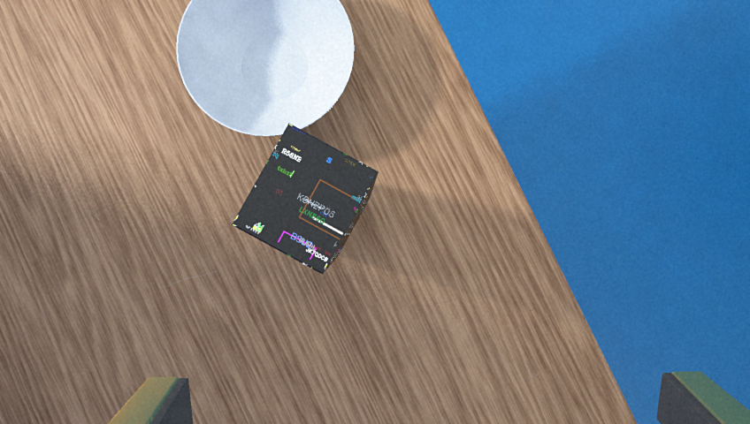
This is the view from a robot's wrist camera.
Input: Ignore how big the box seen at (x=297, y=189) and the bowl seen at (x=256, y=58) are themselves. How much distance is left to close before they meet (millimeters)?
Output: 32
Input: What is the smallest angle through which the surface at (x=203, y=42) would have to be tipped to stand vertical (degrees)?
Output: 41
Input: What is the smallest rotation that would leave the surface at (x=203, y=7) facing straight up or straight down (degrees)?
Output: 64
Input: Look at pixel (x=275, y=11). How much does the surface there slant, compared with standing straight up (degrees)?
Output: 52
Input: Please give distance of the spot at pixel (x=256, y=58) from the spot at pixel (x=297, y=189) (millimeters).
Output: 268
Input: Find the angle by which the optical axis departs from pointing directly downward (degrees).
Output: 3
